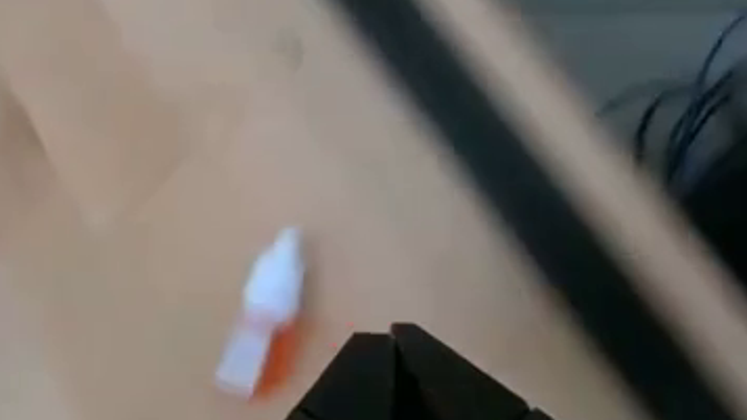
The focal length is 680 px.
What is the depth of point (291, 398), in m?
0.20
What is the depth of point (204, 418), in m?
0.21
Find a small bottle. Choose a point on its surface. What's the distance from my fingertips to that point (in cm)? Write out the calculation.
Where the fingertips would meet: pixel (389, 350), depth: about 10.9 cm
Small bottle: pixel (270, 299), depth: about 19.9 cm
Forward = object depth - fingertip depth = 19.9 - 10.9 = 9.0 cm
Right of the fingertips: about -2.6 cm
Down from the fingertips: about 0.1 cm
Total distance = sqrt(forward^2 + right^2 + down^2) = sqrt(9.0^2 + (-2.6)^2 + 0.1^2) = 9.4 cm
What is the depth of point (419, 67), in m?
0.18
